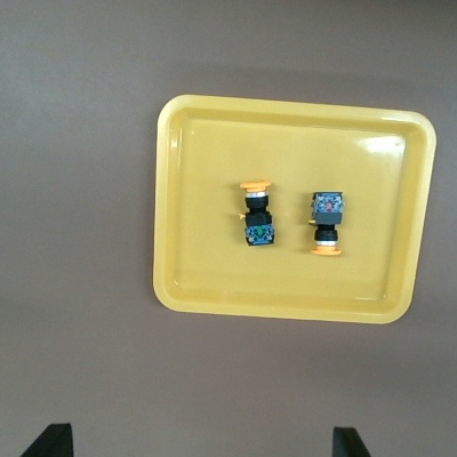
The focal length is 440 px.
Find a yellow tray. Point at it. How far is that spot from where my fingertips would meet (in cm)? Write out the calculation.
Where the fingertips would meet: pixel (206, 436), depth ~ 16.4 cm
Yellow tray: pixel (199, 287), depth ~ 59.3 cm
Ahead = object depth - fingertip depth = 59.3 - 16.4 = 42.9 cm
Right of the fingertips ~ -3.8 cm
Down from the fingertips ~ -4.5 cm
Distance = sqrt(ahead**2 + right**2 + down**2) = sqrt(42.9**2 + (-3.8)**2 + (-4.5)**2) = 43.3 cm
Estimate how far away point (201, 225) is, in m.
0.574
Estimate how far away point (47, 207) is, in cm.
56.7
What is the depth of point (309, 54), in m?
0.529
